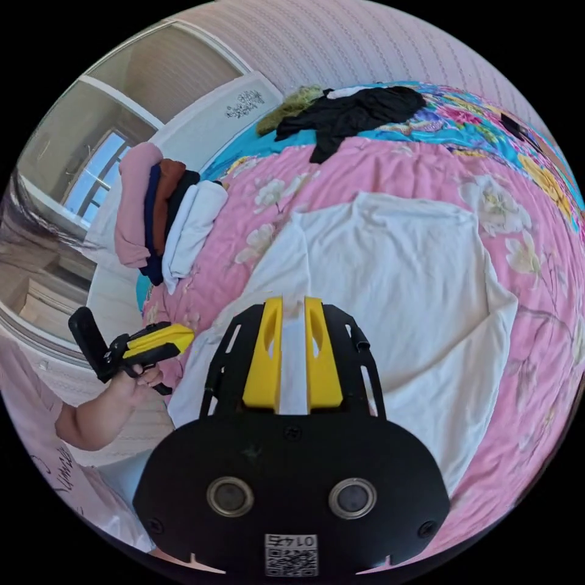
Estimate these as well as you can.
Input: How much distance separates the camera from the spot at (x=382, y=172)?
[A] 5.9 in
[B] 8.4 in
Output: B
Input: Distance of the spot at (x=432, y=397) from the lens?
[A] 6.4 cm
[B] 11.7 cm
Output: B
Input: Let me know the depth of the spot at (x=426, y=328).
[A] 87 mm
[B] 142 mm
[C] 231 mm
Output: B
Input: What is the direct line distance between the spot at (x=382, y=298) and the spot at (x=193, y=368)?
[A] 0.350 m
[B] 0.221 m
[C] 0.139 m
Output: A
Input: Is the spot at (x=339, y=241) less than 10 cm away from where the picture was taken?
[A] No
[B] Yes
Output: A
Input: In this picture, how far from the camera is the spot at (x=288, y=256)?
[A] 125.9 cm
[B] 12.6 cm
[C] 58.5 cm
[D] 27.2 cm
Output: D
